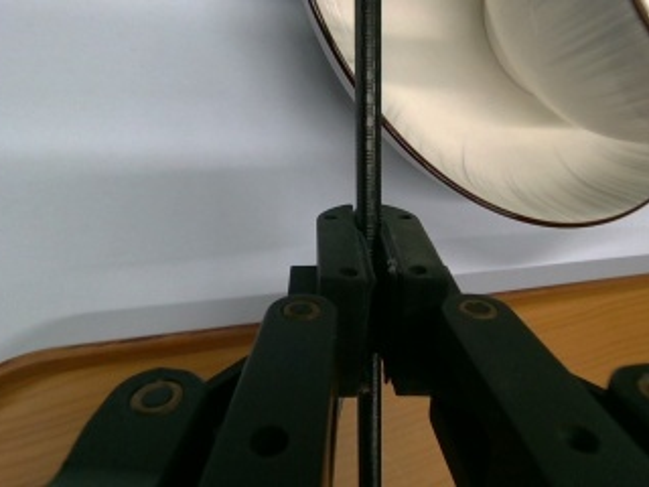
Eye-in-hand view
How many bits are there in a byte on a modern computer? Eight bits
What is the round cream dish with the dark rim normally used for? Serving food
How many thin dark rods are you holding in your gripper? You are holding one thin dark rod.
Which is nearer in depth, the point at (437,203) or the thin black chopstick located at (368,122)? thin black chopstick located at (368,122)
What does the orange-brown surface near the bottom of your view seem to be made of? It seems to be made of wood.
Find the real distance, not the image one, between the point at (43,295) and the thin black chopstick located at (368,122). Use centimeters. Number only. 9.0
